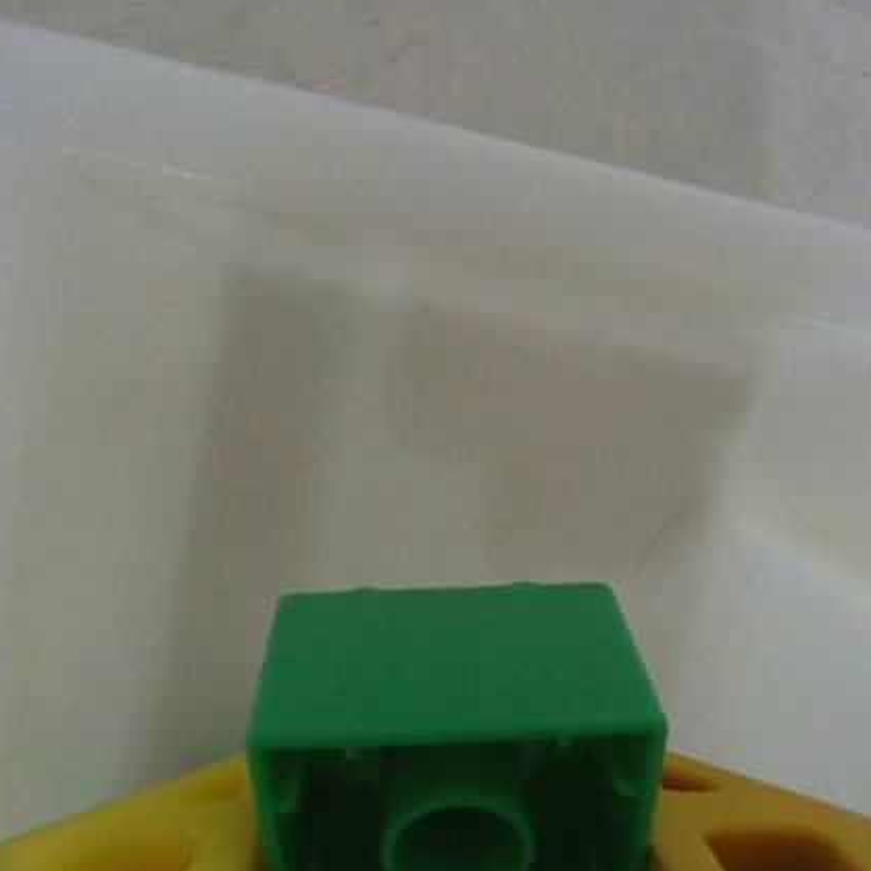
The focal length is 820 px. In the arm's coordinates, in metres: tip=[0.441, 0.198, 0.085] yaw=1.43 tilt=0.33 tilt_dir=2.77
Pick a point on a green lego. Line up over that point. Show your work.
Green lego: pixel (451, 688)
Spot straight below the gripper: (449, 790)
Gap right in the picture ≈ -0.001 m
Gap up in the picture ≈ 0.022 m
Picture right, in the arm's axes = (cos(yaw), sin(yaw)) = (cos(1.43), sin(1.43)) = (0.140, 0.990)
Picture up, in the arm's axes = (-sin(yaw), cos(yaw)) = (-0.990, 0.140)
Move = gap right × picture right + gap up × picture up = -0.001 × (0.140, 0.990) + 0.022 × (-0.990, 0.140) = (-0.022, 0.002) m
New position = tip + move = (0.441, 0.198) + (-0.022, 0.002) = (0.419, 0.200) m
Length of the move = √((-0.022)² + 0.002²) = 0.022 m
Lined up before moving (within 0.02 m)? 0.022 ≥ 0.02, so no
